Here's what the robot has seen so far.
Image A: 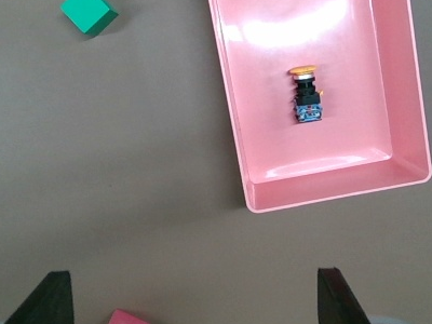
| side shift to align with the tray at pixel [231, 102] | 25 millimetres to the right |
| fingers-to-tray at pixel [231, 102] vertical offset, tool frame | 44 millimetres up |
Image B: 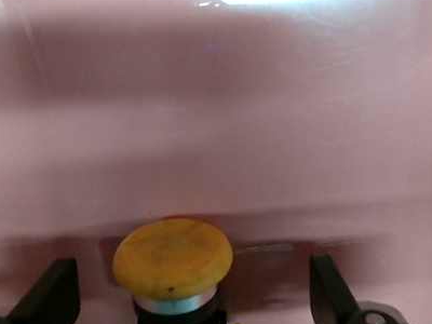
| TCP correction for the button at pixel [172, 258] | 7 millimetres to the left; 17 millimetres up |
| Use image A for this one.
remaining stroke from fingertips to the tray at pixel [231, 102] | 383 millimetres |
